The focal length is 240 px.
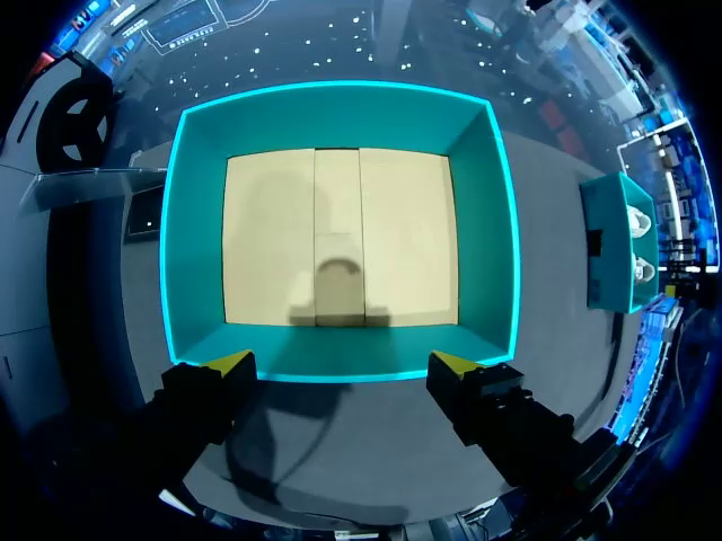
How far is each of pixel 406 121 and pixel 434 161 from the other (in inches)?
3.88

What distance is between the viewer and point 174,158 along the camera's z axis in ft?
0.618

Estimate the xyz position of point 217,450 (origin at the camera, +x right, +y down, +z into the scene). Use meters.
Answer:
(-0.283, 0.377, 0.330)

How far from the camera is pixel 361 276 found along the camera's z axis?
0.330m

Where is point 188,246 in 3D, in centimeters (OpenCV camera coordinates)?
(-19.6, -2.8, 23.7)

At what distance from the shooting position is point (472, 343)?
0.248m

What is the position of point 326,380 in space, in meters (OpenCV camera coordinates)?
(-0.023, 0.098, 0.196)

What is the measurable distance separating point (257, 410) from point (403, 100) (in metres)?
0.497

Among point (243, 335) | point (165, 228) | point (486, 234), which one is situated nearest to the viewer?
point (165, 228)

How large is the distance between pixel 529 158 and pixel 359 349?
0.478 meters

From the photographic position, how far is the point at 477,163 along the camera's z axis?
0.823ft

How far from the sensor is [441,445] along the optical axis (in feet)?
1.131

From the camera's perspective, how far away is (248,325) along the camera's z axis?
1.052 feet

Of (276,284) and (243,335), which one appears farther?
(276,284)

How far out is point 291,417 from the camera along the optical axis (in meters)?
0.334

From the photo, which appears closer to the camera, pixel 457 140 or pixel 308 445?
pixel 457 140

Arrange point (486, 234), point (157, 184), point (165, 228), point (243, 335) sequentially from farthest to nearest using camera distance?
point (157, 184) → point (243, 335) → point (486, 234) → point (165, 228)

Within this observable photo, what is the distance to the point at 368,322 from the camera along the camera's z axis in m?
0.329

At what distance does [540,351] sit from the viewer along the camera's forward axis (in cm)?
35.1

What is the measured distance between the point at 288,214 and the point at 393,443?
42.3cm

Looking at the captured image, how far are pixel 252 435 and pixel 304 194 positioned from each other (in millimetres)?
429

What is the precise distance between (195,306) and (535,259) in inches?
21.38

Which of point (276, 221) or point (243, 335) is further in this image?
point (276, 221)
